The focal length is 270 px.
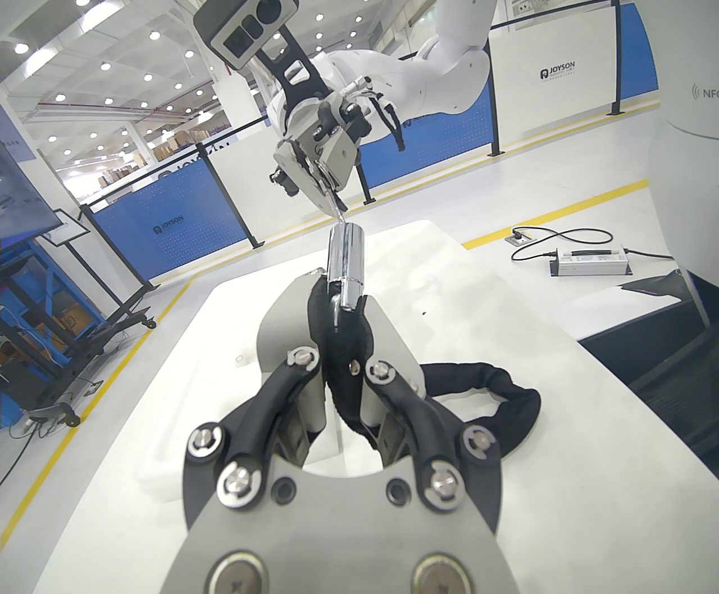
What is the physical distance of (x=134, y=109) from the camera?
4257 mm

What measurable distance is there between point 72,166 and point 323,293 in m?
4.941

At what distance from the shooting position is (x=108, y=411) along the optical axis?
1559 millimetres

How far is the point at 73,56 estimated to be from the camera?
9.290 ft

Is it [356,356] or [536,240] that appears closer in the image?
[356,356]

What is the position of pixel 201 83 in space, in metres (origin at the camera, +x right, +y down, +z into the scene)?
(-2.431, -3.726, 4.351)

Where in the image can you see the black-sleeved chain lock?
(343,337)

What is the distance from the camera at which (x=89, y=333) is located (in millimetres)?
2455

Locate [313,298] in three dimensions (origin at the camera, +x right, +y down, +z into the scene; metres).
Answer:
(-0.013, -0.002, 0.118)

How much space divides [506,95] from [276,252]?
9.413 feet

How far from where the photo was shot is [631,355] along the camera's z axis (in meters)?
0.517

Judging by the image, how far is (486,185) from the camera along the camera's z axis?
222.9 cm

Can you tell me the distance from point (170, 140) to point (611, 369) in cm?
596.3

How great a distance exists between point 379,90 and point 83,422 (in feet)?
7.580

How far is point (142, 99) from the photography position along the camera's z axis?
4.235 metres

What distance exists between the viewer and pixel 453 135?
8.943ft

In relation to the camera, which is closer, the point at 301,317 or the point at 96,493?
the point at 301,317

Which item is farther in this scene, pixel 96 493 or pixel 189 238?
pixel 189 238
